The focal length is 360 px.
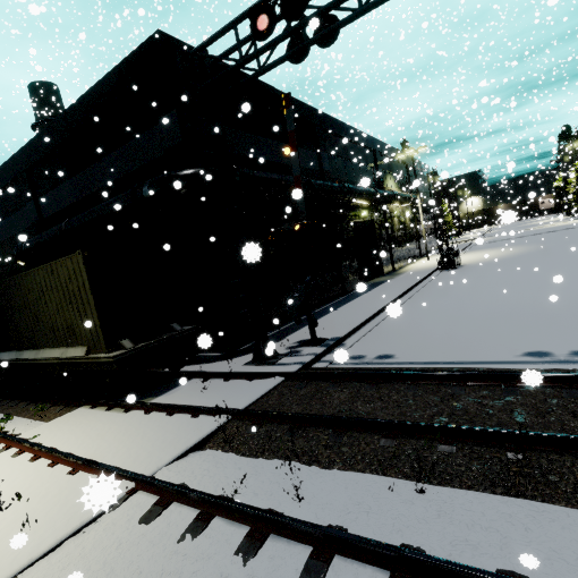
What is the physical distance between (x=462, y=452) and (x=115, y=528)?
15.4 feet

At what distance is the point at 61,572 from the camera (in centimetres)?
375

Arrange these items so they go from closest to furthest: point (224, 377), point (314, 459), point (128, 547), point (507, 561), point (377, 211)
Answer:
1. point (507, 561)
2. point (128, 547)
3. point (314, 459)
4. point (224, 377)
5. point (377, 211)

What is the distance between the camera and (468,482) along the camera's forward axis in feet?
14.6

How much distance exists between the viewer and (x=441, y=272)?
2606cm

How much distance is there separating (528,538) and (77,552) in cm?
488

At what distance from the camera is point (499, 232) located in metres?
63.6

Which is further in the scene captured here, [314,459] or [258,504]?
[314,459]

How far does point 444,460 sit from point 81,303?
28.8 ft

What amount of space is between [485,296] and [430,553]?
13859 millimetres

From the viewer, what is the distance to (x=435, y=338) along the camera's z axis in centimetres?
1084

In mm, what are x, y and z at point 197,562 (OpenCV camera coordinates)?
(-975, 2918, 3642)

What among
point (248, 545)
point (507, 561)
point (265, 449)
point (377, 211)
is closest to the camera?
point (507, 561)

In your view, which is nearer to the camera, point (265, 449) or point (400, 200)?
point (265, 449)

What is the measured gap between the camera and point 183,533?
4099 mm

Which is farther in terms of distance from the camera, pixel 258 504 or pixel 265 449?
pixel 265 449

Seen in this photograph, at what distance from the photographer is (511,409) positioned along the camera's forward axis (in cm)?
589

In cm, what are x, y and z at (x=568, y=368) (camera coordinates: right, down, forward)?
(530, 155, 726)

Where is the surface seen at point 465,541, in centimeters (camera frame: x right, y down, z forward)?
(165, 238, 342)

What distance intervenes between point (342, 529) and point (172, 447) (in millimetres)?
3585

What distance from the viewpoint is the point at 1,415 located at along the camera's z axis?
1084 cm

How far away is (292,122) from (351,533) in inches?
406

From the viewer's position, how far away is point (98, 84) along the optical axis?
1381cm
